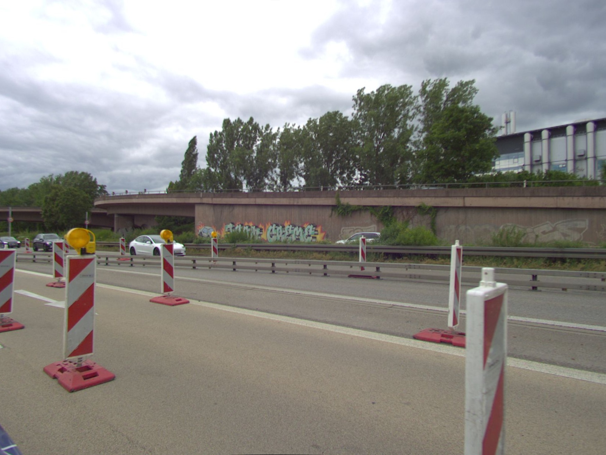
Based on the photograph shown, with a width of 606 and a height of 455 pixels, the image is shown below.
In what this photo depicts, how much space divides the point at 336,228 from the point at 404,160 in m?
18.0

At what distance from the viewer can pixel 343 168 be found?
59917 mm

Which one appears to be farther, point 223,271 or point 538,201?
point 538,201

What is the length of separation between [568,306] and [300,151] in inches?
1873

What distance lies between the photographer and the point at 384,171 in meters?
48.6

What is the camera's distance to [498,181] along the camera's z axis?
36.9 metres

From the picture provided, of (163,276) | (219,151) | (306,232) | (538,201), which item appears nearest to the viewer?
(163,276)

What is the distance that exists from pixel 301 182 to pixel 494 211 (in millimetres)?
33289

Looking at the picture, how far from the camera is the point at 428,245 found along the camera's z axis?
1609 cm

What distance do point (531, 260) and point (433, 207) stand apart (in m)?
14.0

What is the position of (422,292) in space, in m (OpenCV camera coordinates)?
(2.89, 1.54, 9.45)

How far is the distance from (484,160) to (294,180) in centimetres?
2680

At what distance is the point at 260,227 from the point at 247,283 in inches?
1087

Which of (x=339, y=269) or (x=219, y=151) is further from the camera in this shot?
(x=219, y=151)

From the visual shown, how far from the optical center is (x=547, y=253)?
528 inches

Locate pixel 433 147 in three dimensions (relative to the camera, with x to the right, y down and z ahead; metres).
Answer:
(12.48, -7.47, 37.23)

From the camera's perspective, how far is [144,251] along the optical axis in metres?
23.1

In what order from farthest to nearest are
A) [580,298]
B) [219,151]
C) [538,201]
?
[219,151], [538,201], [580,298]

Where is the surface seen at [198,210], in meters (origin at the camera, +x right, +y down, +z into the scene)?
(-12.76, -1.99, 45.09)

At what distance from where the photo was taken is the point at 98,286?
1085 cm

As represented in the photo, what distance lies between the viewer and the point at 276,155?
192ft

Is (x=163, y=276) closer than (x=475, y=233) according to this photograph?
Yes

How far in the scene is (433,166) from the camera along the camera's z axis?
37.7 metres
